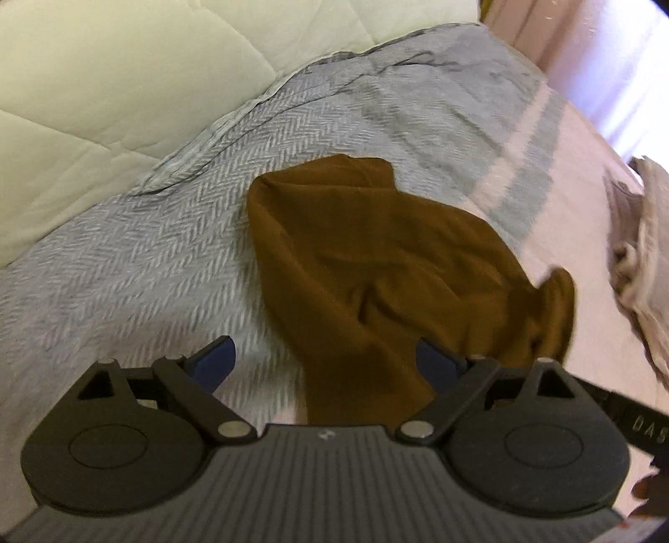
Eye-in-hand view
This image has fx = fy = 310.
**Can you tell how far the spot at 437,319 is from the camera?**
27.0 cm.

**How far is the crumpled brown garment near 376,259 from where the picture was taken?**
29.0 cm.

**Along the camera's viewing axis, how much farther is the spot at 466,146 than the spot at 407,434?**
34.2 cm.

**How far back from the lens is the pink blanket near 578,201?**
43.7 cm.

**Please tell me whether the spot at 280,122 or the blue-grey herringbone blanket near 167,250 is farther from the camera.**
The spot at 280,122.

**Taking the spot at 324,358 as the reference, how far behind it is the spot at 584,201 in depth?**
20.4 cm.

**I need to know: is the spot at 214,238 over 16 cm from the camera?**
Yes.

